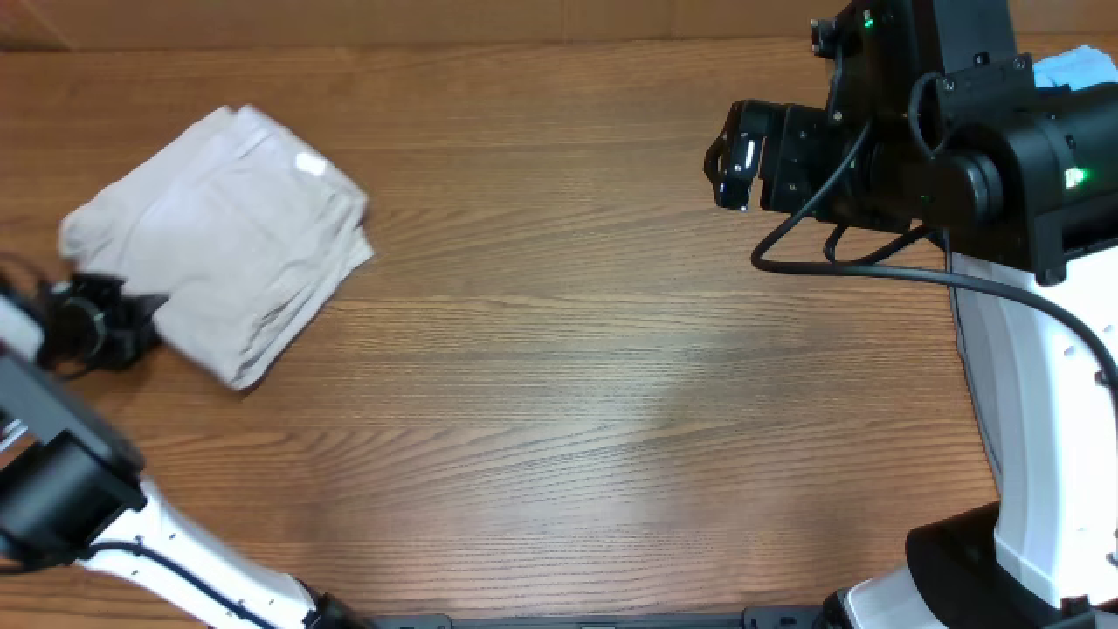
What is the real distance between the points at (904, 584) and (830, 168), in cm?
30.7
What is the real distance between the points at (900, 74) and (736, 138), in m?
0.118
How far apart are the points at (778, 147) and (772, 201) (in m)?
0.033
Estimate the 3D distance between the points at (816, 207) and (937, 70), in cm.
13.0
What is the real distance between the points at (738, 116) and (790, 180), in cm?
5.2
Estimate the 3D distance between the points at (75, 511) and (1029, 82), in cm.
61.0
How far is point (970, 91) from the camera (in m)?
0.377
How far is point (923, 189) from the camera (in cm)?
37.1
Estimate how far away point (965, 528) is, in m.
0.467
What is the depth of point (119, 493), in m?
0.536
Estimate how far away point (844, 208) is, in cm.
48.4
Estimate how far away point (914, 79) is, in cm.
39.6
